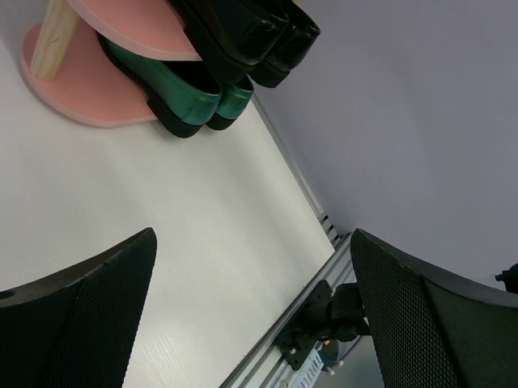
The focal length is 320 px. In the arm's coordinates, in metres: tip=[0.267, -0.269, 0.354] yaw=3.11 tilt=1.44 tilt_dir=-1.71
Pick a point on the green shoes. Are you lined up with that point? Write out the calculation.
Green shoes: at (187, 90)
Where the gripper would land if lowered straight down: (72, 321)
Error right in the image ≈ 0.048 m
Error up in the image ≈ 0.319 m
Image right, in the arm's axes = (cos(yaw), sin(yaw)) = (cos(3.11), sin(3.11)) = (-1.000, 0.032)
Image up, in the arm's axes = (-sin(yaw), cos(yaw)) = (-0.032, -1.000)
Move = error right × image right + error up × image up = 0.048 × (-1.000, 0.032) + 0.319 × (-0.032, -1.000) = (-0.058, -0.317) m
New position = tip + move = (0.267, -0.269) + (-0.058, -0.317) = (0.209, -0.586) m
Length of the move = √((-0.058)² + (-0.317)²) = 0.322 m
Lined up (within 0.02 m)? 0.322 ≥ 0.02, so no
